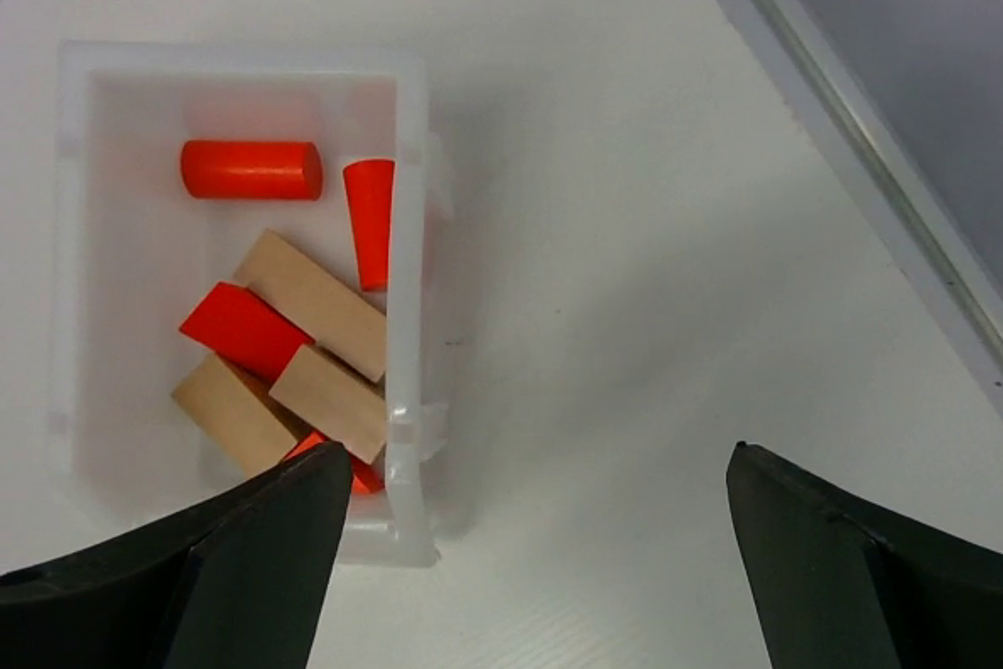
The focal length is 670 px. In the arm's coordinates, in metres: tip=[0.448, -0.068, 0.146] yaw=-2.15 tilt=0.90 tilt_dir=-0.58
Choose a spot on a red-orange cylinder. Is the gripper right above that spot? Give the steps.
Red-orange cylinder: at (220, 169)
Where the gripper would land: (543, 427)
Offset right in the image ≈ -0.131 m
Offset up in the image ≈ 0.108 m
Image right, in the arm's axes = (cos(yaw), sin(yaw)) = (cos(-2.15), sin(-2.15)) = (-0.547, -0.837)
Image up, in the arm's axes = (-sin(yaw), cos(yaw)) = (0.837, -0.547)
Move = offset right * image right + offset up * image up = -0.131 * (-0.547, -0.837) + 0.108 * (0.837, -0.547) = (0.162, 0.051) m
Goal = tip + move = (0.448, -0.068) + (0.162, 0.051) = (0.610, -0.017) m
Distance to move = sqrt(0.162^2 + 0.051^2) = 0.170 m
Lined up (within 0.02 m)? 0.170 >= 0.02, so no
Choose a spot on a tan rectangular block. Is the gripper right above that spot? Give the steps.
Tan rectangular block: at (276, 271)
Where the gripper would land: (543, 427)
Offset right in the image ≈ -0.112 m
Offset up in the image ≈ 0.067 m
Image right, in the arm's axes = (cos(yaw), sin(yaw)) = (cos(-2.15), sin(-2.15)) = (-0.547, -0.837)
Image up, in the arm's axes = (-sin(yaw), cos(yaw)) = (0.837, -0.547)
Move = offset right * image right + offset up * image up = -0.112 * (-0.547, -0.837) + 0.067 * (0.837, -0.547) = (0.117, 0.057) m
Goal = tip + move = (0.448, -0.068) + (0.117, 0.057) = (0.565, -0.011) m
Distance to move = sqrt(0.117^2 + 0.057^2) = 0.130 m
Lined up (within 0.02 m)? 0.130 >= 0.02, so no
